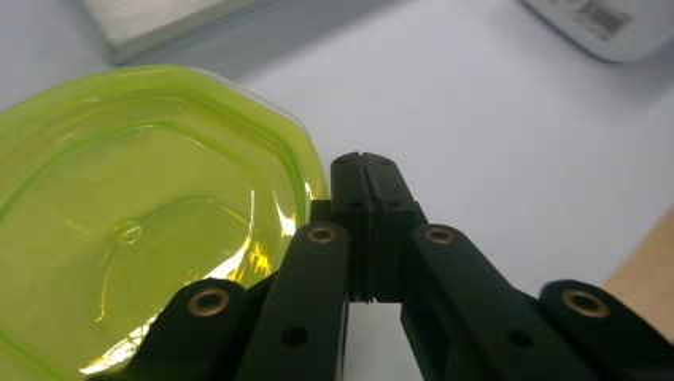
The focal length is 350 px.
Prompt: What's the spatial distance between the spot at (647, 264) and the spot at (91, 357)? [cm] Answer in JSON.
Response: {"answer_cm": 23.4}

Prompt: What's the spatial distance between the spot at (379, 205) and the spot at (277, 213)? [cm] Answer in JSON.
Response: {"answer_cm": 7.4}

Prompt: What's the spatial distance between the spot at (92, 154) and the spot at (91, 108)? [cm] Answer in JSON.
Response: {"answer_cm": 2.8}

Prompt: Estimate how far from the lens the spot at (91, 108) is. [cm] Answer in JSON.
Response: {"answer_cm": 16.9}

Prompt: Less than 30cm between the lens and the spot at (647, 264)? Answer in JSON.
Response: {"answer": true}

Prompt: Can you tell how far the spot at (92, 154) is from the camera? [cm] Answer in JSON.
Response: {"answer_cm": 15.7}

